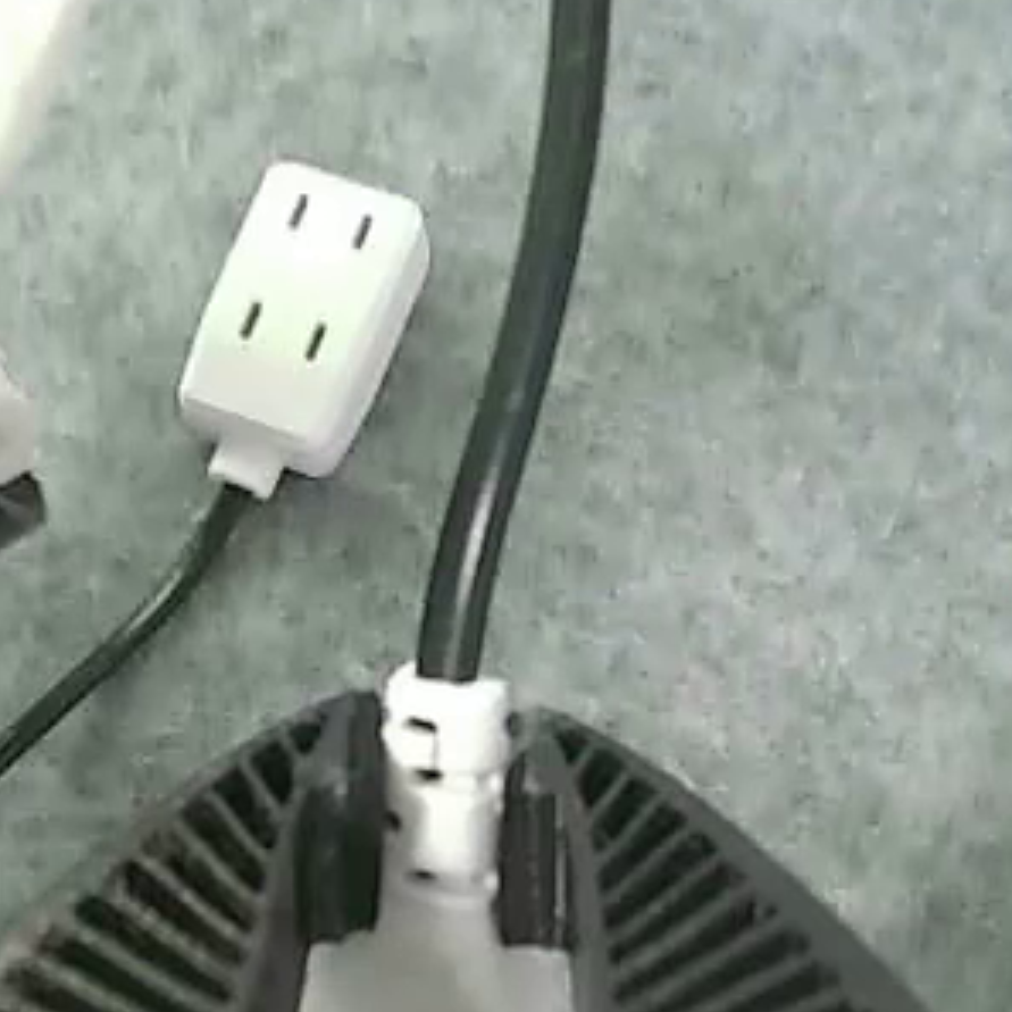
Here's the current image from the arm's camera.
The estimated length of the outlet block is 6.0 centimeters.
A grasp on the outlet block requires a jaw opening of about 3.4 centimeters.
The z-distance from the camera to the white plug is 13.0 centimeters.
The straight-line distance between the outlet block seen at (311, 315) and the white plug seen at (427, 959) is 16.0 centimeters.
